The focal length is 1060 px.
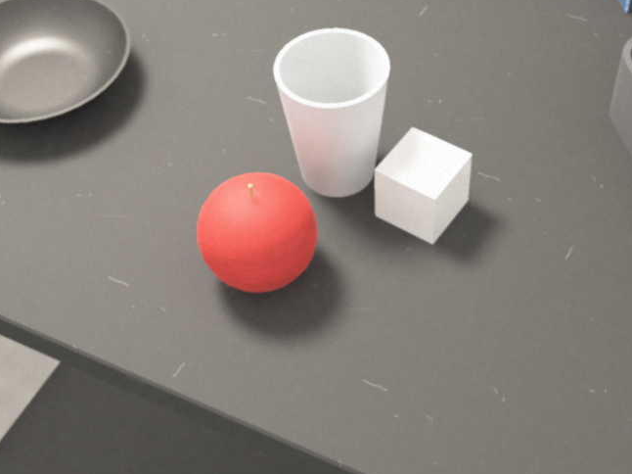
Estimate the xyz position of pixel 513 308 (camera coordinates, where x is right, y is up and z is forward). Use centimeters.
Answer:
(13.4, -4.8, 71.2)

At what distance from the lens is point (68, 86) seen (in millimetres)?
871

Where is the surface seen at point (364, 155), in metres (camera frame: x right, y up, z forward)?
(0.035, 0.058, 0.753)

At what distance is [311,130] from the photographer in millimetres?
723

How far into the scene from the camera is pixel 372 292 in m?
0.73

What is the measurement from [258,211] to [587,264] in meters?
0.23

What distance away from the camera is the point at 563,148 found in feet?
2.63

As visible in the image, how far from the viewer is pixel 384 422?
2.176 ft

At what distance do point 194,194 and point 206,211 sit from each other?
0.10 m

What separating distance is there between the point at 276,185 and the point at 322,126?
53 millimetres

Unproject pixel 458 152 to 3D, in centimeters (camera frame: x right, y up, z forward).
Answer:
(10.0, 5.9, 73.9)

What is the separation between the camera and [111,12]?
881 mm

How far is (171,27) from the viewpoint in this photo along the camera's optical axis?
916 millimetres

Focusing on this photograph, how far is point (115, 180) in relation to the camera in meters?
0.81

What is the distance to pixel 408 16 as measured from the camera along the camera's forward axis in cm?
90.9
